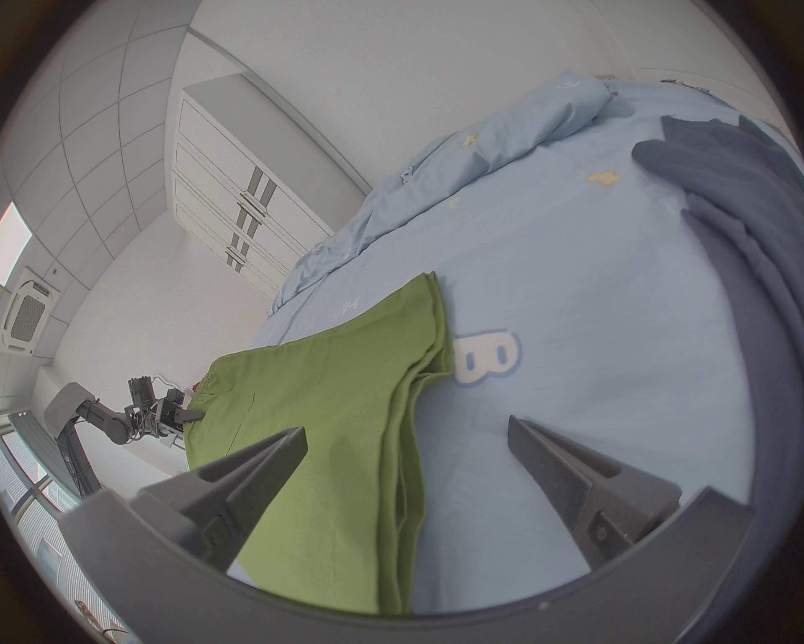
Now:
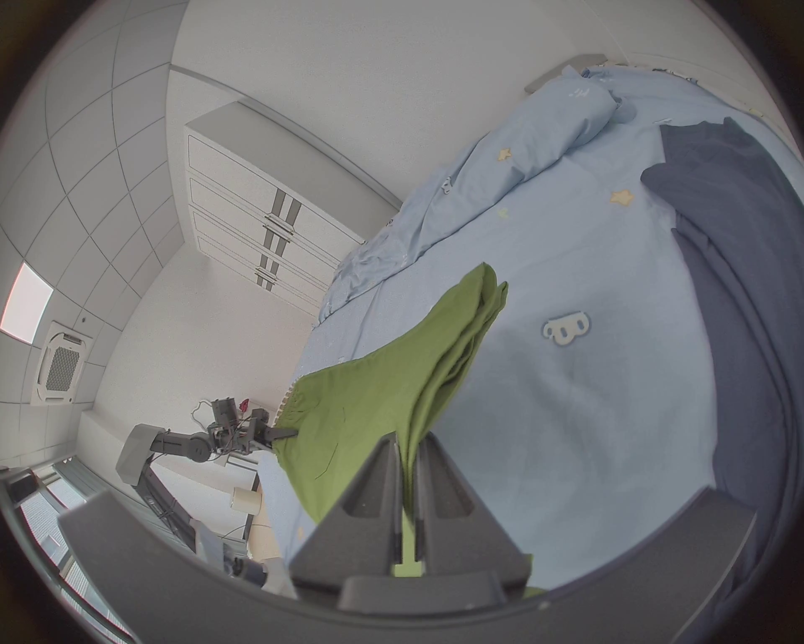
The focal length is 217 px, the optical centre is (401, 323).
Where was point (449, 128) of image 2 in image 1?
[441, 132]
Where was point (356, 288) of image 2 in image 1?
[306, 279]
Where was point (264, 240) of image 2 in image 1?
[237, 218]
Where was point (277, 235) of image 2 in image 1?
[249, 215]
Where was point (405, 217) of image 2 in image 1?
[366, 208]
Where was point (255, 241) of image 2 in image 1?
[229, 218]
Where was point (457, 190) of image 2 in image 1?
[414, 179]
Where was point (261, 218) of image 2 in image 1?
[236, 195]
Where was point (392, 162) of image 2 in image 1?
[379, 158]
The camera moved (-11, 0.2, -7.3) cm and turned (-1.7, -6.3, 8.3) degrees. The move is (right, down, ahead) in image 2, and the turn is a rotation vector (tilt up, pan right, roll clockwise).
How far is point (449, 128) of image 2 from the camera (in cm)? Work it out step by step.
In image 1: (441, 132)
Lens distortion: too large to triangulate
Depth ≈ 101.3 cm
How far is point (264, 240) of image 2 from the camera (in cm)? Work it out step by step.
In image 1: (237, 218)
Lens distortion: too large to triangulate
Depth ≈ 153.2 cm
